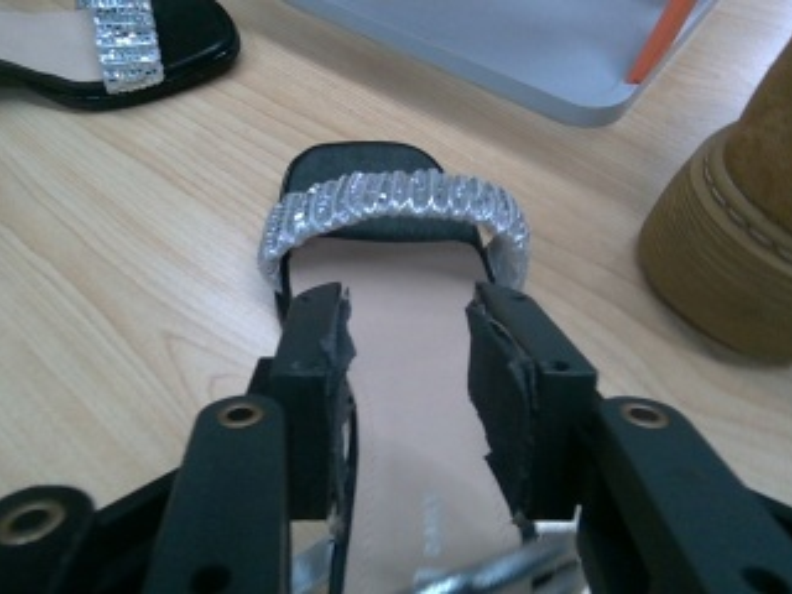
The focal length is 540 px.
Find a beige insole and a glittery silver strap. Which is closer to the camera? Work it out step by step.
Beige insole: at (431, 513), depth ≈ 15.2 cm
Glittery silver strap: at (124, 25), depth ≈ 27.3 cm
Comparison: 15.2 < 27.3
Closer: beige insole
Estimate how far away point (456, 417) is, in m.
0.171
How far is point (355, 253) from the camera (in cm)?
20.8
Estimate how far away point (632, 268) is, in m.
0.222
